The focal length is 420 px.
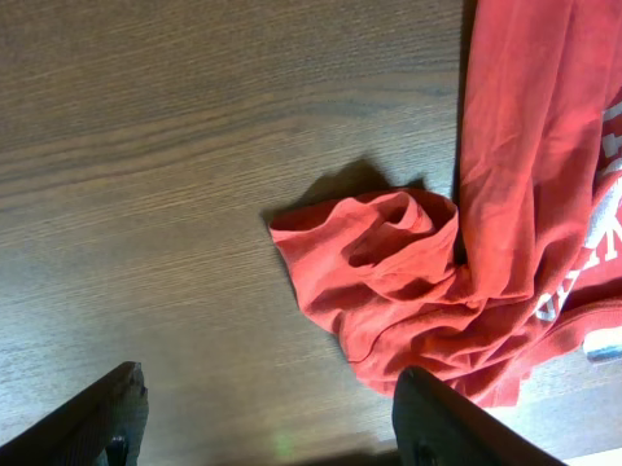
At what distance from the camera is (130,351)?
0.32 metres

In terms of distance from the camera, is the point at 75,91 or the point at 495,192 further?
the point at 495,192

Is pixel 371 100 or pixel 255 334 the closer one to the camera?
pixel 371 100

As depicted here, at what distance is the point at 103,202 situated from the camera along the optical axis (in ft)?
0.87

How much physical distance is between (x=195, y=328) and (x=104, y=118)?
0.17 m

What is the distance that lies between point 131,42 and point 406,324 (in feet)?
0.90

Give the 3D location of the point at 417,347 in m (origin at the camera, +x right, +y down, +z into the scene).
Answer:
(0.084, 0.091, 0.343)

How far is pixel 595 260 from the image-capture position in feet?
1.11

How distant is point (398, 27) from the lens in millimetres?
251

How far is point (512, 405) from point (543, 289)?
5.12 inches

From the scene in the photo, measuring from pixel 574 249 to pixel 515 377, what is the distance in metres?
0.13

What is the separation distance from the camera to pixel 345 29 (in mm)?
247

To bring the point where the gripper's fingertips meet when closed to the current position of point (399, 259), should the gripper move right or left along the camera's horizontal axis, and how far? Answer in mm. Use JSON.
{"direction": "right", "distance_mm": 68}

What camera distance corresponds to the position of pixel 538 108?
10.29 inches

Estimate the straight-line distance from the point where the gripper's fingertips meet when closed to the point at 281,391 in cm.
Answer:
27.9

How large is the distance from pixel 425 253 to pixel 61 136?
244 millimetres

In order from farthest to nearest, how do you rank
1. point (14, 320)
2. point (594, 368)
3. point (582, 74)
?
point (594, 368)
point (14, 320)
point (582, 74)

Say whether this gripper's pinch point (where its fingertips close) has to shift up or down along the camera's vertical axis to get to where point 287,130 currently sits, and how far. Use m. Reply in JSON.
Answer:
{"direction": "up", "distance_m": 0.100}

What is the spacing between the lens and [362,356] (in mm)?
322

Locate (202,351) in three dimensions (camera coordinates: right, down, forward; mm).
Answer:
(-86, 94, 326)

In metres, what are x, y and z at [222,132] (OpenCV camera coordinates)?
(-0.056, -0.063, 0.260)

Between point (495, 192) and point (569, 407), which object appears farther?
point (569, 407)

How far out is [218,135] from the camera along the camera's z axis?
26.0cm

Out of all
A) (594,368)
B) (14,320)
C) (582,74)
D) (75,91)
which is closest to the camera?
(75,91)

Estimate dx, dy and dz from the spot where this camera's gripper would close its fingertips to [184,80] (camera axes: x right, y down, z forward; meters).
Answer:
(-0.066, -0.126, 0.150)

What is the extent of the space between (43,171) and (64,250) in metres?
0.06

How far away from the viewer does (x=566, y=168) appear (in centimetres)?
29.1
